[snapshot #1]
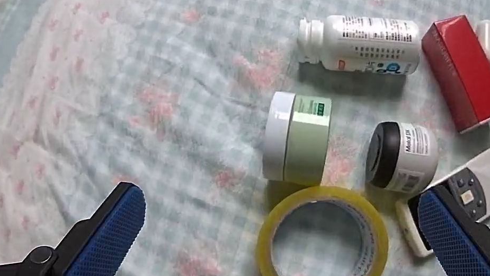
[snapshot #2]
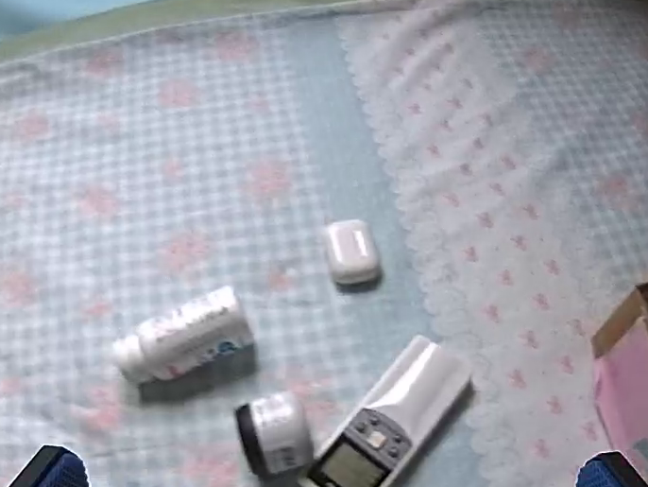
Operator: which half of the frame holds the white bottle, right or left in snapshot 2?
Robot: left
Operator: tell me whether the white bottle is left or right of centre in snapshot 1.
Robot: right
